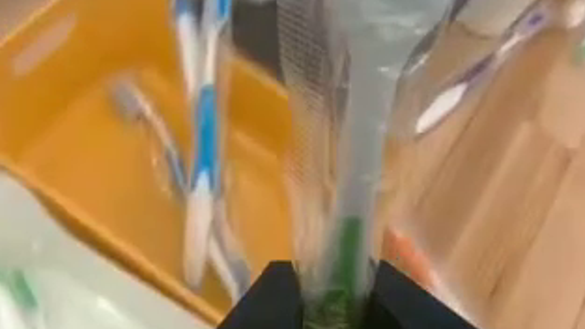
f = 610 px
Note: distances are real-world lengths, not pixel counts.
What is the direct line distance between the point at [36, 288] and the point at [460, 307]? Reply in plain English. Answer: Somewhere around 24.2 cm.
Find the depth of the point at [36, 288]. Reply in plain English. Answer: About 30.4 cm.
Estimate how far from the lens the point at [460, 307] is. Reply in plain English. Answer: It's about 36.6 cm away.
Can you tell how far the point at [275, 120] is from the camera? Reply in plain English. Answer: 37.0 cm from the camera.
